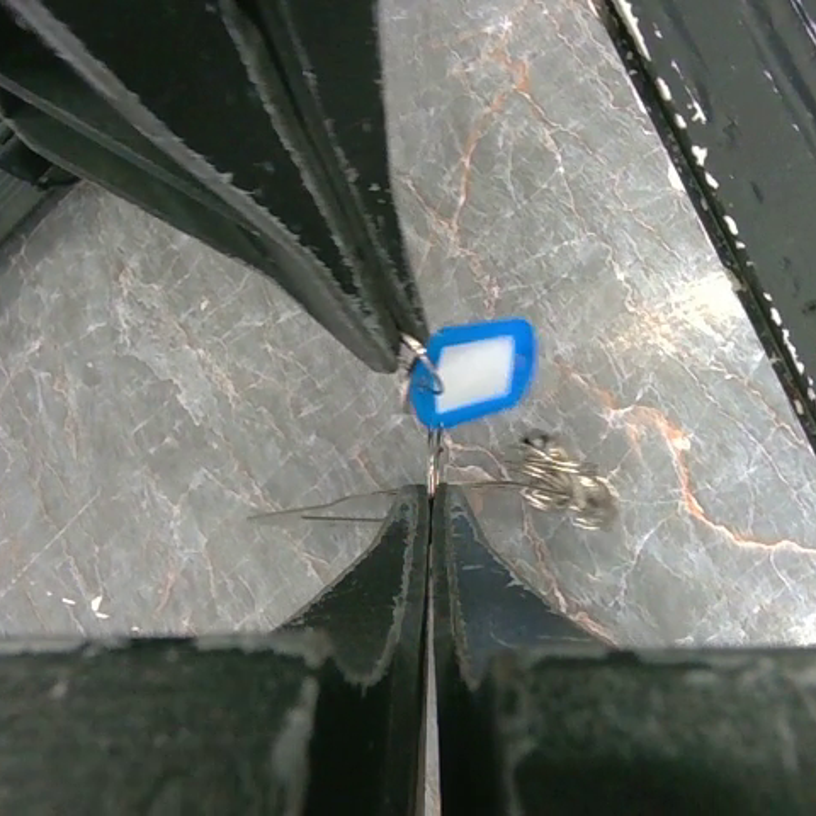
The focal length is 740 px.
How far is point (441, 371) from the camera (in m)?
0.15
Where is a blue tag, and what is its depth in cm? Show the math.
Position in the image: (481, 352)
Endpoints: (466, 326), (479, 417)
Size in pixels = sqrt((479 - 466)^2 + (417 - 326)^2) = 92 px
Physical size: about 2.0 cm
Distance = focal length * physical size / size in pixels = 740 * 2.0 / 92 = 16.1 cm
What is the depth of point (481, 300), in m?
0.32
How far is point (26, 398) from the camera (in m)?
0.40
